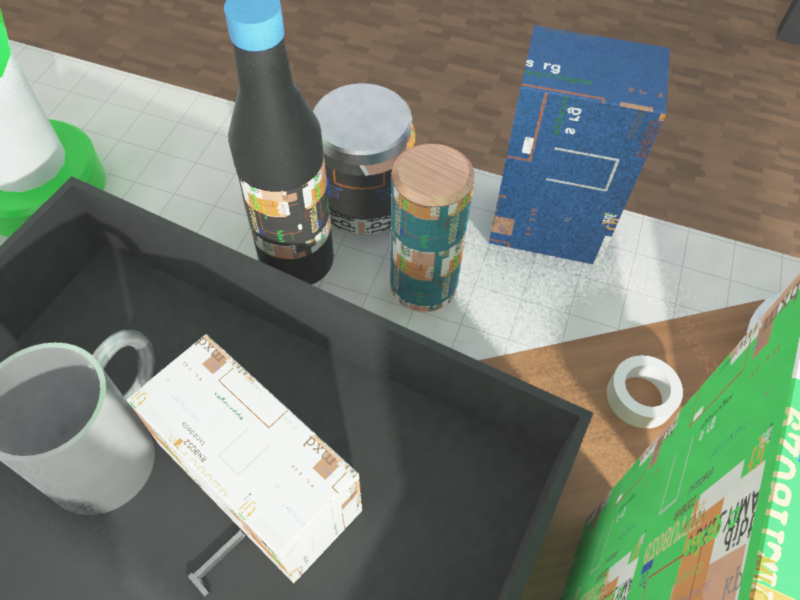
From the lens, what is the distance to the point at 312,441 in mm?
415

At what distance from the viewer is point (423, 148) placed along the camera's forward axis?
46.4 cm

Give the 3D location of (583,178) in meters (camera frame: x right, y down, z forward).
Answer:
(0.129, -0.085, 0.504)

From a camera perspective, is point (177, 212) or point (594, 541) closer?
point (594, 541)

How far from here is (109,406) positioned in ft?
1.330

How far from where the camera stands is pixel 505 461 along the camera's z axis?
48.9 cm

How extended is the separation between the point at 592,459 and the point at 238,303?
0.281 metres

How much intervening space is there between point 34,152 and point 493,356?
38.1 cm

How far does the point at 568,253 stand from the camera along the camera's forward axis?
0.576 m

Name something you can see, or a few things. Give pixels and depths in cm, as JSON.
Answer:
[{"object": "mug", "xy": [60, 408], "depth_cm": 46.9}, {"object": "box", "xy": [250, 455], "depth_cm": 40.9}]

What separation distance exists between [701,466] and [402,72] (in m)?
1.619

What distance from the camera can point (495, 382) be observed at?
447 millimetres

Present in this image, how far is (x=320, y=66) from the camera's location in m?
1.753

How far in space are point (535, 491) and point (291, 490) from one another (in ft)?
0.562

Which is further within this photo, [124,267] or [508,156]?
[124,267]

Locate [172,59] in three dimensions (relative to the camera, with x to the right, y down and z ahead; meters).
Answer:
(-0.557, -0.589, 1.757)

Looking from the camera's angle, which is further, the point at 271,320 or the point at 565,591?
the point at 271,320

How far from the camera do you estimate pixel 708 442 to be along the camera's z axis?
0.840 ft
